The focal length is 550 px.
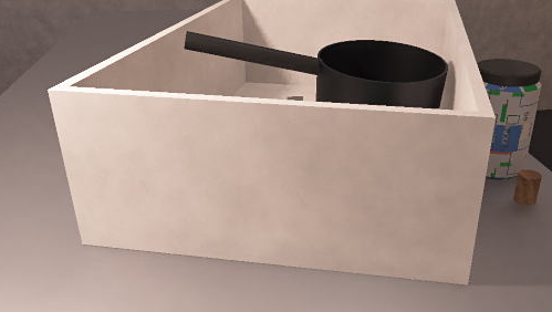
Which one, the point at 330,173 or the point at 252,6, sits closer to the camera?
the point at 330,173

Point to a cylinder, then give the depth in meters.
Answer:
(527, 187), 0.640 meters

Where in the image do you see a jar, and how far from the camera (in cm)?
[511,113], 66.7 cm

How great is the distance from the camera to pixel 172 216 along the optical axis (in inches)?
21.95

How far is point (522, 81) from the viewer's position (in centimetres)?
65.4

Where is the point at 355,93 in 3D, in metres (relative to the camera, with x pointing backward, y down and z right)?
(-0.665, -0.075, 0.096)

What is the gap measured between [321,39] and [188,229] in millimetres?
592

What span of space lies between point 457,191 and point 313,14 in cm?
63.2

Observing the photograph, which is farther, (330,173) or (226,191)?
(226,191)

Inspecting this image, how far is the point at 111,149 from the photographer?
1.776 ft

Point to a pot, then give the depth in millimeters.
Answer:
[352,63], 802 millimeters

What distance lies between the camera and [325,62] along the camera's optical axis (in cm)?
76.6

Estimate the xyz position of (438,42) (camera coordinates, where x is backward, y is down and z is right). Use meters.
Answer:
(-0.996, -0.206, 0.296)

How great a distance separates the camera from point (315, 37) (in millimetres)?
1045

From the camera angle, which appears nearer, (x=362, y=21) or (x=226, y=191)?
(x=226, y=191)

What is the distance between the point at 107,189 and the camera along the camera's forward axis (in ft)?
1.843

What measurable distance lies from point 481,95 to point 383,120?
0.103 m

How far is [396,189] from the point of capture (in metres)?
0.489

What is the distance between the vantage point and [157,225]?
0.566 metres

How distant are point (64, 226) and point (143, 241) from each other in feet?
0.378
